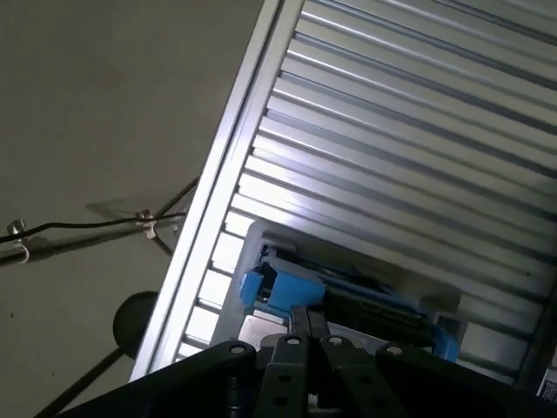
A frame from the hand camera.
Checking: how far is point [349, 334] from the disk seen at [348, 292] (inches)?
1.1in
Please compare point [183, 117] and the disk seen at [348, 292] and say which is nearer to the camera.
the disk seen at [348, 292]
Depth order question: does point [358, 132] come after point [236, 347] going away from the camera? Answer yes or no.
yes
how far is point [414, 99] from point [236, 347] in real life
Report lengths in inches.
12.1in
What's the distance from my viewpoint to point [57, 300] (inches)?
45.0in
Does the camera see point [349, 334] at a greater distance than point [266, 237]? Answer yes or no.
no
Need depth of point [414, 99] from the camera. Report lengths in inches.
13.1in
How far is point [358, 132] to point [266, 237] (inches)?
5.3in
